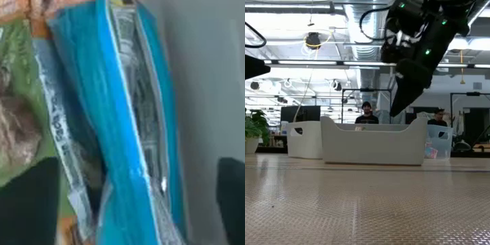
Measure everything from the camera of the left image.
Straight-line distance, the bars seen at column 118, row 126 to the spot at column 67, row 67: 3.6 cm.
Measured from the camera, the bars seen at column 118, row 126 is 15.8 cm away.
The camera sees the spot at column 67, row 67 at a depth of 17.4 cm.
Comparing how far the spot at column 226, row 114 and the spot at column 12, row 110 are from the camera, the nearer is the spot at column 12, row 110.
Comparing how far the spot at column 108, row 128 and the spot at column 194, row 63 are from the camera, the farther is the spot at column 194, row 63.
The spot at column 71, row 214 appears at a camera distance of 15.7 cm.
